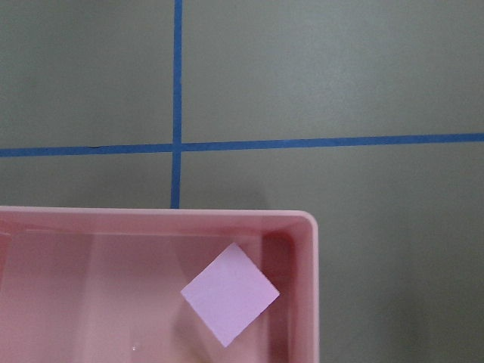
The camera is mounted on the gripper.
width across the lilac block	6.4 cm.
